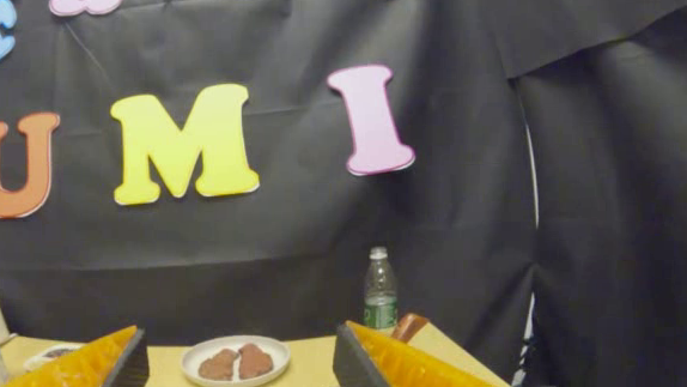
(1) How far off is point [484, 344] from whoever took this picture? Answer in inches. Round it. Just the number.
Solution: 38
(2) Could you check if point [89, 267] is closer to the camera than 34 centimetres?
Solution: No
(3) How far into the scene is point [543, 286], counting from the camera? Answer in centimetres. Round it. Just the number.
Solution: 93
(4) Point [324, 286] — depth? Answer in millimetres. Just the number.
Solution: 884
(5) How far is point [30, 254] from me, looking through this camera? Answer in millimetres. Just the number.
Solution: 694
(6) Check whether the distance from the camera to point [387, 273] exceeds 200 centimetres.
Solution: No
